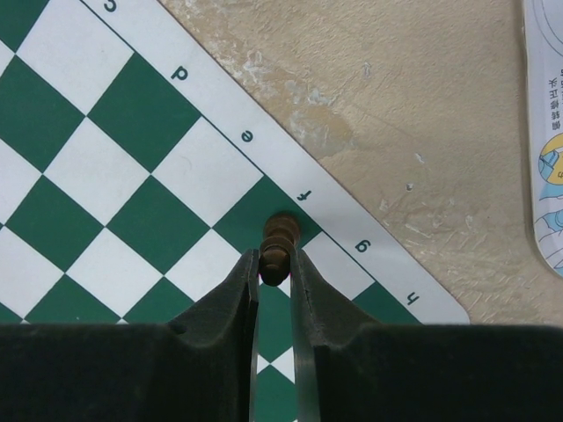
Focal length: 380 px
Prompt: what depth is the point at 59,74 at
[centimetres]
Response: ~16.2cm

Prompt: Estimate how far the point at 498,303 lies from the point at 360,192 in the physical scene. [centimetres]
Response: ~9.0cm

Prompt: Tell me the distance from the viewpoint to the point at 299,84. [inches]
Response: ~6.3in

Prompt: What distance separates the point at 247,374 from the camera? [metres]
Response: ~0.080m

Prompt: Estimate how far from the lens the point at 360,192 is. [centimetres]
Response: ~17.3cm

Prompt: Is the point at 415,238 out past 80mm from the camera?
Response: Yes

